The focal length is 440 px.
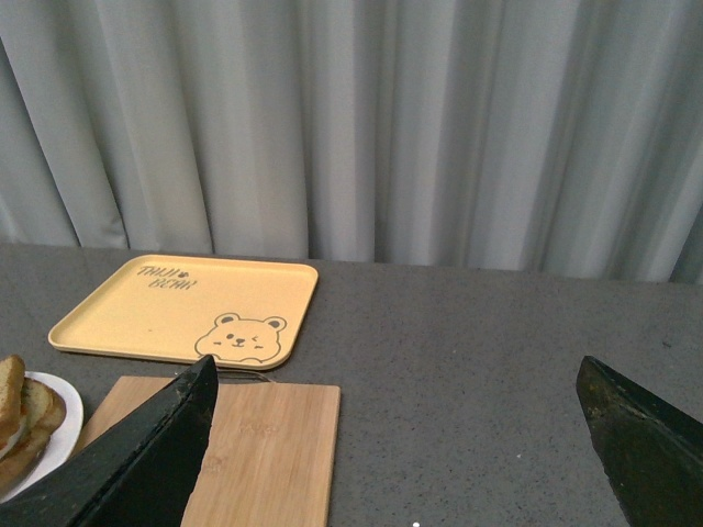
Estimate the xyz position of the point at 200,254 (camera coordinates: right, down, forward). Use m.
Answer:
(-0.256, -0.025, 0.737)

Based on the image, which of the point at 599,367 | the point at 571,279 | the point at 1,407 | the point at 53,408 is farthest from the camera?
the point at 571,279

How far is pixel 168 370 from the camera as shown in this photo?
503mm

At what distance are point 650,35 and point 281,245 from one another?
0.575 m

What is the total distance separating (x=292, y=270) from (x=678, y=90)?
587 millimetres

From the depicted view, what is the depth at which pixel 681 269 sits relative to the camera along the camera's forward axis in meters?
0.687

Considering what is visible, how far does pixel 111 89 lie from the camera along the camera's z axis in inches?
24.23

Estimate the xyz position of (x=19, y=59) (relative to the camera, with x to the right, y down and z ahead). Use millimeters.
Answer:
(-447, -281, 582)

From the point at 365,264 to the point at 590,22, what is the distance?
0.447m

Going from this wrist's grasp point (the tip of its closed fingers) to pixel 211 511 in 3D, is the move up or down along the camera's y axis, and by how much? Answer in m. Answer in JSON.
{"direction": "down", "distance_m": 0.167}

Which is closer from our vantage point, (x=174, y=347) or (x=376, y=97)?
(x=174, y=347)

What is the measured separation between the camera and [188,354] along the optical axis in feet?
1.716

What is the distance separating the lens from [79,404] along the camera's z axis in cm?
41.9

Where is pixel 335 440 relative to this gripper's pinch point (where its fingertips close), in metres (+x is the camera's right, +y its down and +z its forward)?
(-0.023, 0.137, 0.304)

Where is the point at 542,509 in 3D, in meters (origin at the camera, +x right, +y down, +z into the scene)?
(0.157, 0.199, 0.358)

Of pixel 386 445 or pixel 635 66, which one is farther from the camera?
pixel 635 66

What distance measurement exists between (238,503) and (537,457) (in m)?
0.267

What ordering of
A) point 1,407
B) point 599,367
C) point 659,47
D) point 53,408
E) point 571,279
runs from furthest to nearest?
point 571,279
point 659,47
point 53,408
point 1,407
point 599,367

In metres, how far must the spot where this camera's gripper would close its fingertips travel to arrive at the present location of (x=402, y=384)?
0.397

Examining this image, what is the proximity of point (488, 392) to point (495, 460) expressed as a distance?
0.085 m

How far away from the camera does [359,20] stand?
0.550m

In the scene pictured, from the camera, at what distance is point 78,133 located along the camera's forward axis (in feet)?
2.129

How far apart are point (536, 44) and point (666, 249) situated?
1.207 feet

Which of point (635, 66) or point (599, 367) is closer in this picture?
point (599, 367)

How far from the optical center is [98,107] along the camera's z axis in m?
0.645

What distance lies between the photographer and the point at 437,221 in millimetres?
693

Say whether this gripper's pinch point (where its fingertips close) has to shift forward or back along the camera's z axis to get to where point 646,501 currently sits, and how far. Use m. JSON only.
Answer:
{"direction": "back", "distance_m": 0.021}
